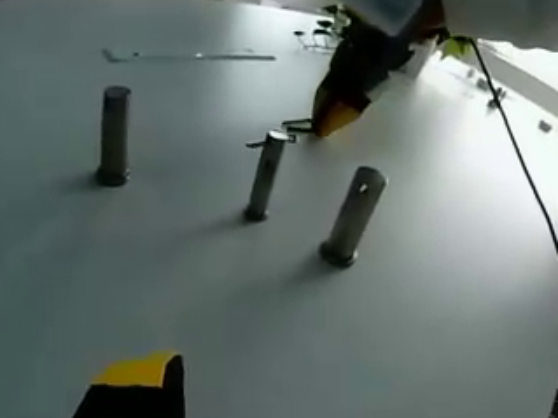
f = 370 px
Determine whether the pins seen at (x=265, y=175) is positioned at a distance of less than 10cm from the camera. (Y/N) N
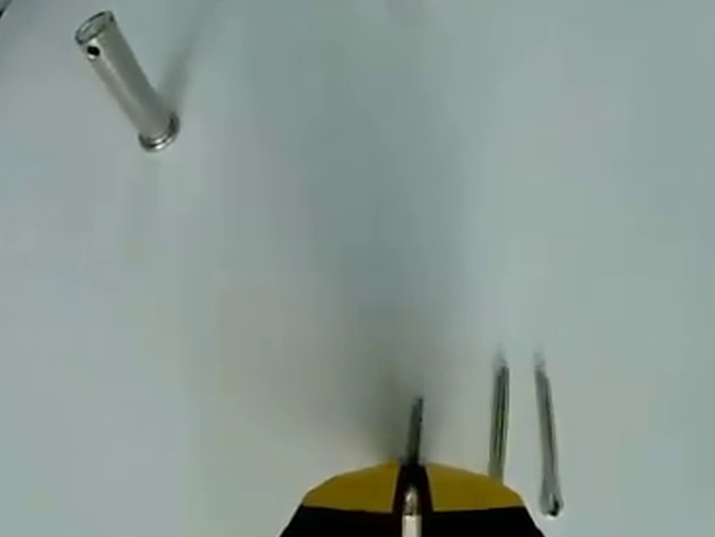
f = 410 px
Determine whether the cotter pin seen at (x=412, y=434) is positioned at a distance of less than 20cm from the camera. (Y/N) Y
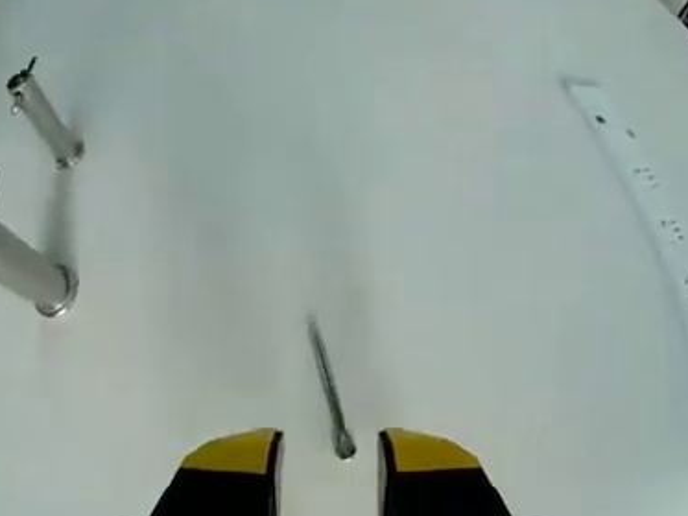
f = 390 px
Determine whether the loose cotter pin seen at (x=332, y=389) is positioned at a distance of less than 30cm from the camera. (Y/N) Y
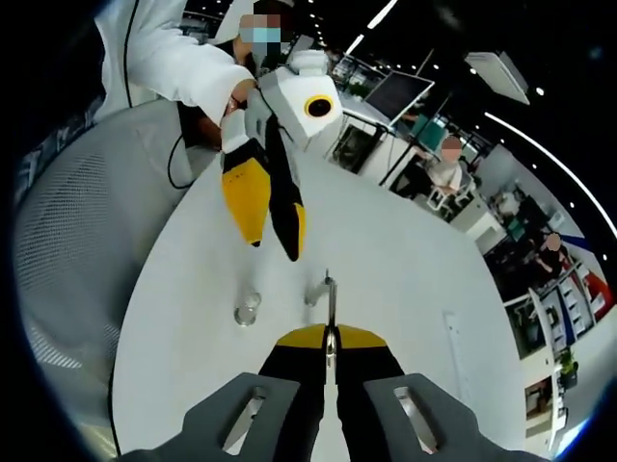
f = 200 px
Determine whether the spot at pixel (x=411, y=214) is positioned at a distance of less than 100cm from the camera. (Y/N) Y
